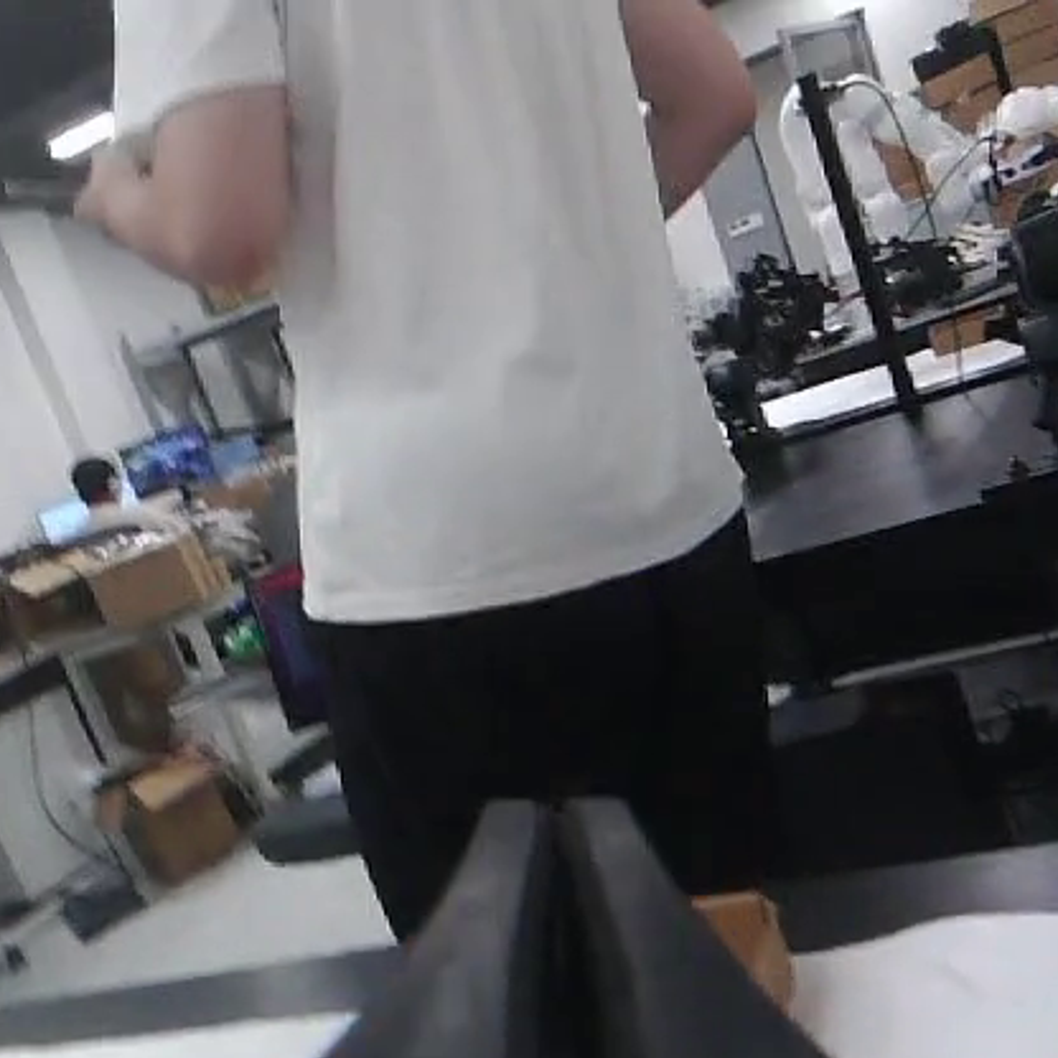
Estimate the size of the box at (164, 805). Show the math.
Real span ≈ 32.5 cm
Edges: (146, 769), (198, 873)
Span in pixels = √((198 - 146)² + (873 - 769)²) = 116 px
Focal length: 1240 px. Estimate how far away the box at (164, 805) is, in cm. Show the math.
Depth = focal length · real span / span in pixels = 1240 · 32.5 / 116 = 347.4 cm
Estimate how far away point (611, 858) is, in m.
0.103
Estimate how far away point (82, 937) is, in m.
3.342
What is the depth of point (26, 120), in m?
5.033
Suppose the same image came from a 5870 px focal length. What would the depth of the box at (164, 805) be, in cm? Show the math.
Depth = focal length · real span / span in pixels = 5870 · 32.5 / 116 = 1644.6 cm
